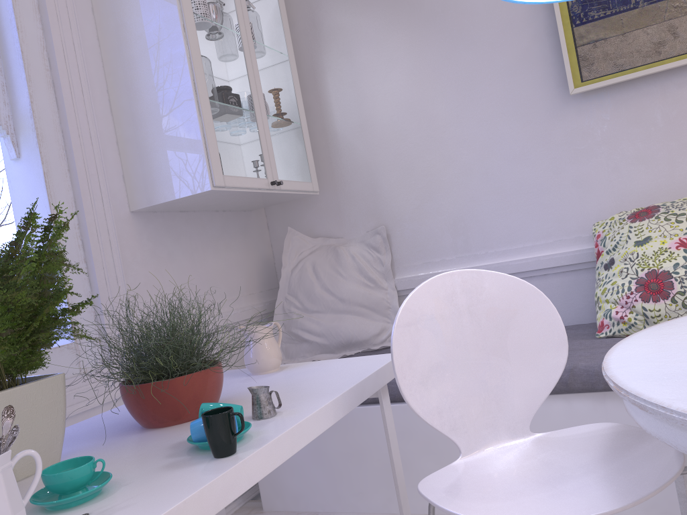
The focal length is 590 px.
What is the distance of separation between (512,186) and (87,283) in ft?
5.69

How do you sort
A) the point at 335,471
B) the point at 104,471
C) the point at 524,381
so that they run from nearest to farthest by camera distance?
the point at 104,471, the point at 524,381, the point at 335,471

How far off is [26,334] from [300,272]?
1729mm

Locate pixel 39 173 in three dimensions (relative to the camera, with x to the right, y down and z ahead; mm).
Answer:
(-1006, -279, 1973)

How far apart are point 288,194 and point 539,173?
1076 mm

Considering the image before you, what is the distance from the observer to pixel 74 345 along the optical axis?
1966 millimetres

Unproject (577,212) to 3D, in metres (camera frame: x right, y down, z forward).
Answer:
(0.97, -0.18, 2.46)

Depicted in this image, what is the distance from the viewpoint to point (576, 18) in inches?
92.5

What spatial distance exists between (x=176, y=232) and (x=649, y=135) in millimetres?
1925

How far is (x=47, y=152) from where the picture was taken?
200 cm

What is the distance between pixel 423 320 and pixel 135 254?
4.35 feet

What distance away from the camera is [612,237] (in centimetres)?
219

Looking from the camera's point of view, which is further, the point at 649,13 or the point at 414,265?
the point at 414,265

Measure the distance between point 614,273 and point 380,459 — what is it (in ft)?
3.44

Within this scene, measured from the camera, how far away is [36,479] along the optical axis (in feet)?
2.65

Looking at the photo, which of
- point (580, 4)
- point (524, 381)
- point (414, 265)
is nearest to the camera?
point (524, 381)

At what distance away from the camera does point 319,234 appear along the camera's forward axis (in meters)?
2.97

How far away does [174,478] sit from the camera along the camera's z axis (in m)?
0.96

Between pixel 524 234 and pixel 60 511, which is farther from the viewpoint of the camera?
pixel 524 234

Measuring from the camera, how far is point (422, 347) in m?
1.31

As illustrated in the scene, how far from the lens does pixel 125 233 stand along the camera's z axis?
2.20m

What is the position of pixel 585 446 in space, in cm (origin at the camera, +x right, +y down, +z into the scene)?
(51, 40, 126)

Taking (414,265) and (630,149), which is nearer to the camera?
(630,149)
